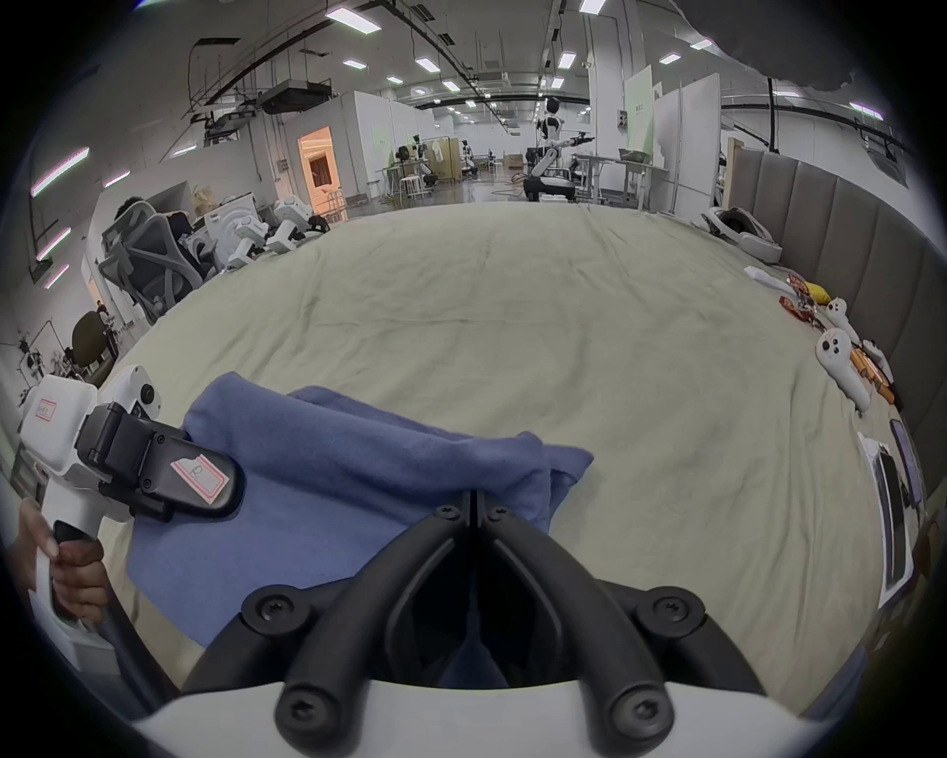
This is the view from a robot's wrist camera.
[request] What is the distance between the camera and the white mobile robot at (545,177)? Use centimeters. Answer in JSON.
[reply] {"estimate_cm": 309.5}
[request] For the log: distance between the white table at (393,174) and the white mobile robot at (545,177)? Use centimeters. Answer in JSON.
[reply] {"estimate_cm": 379.8}
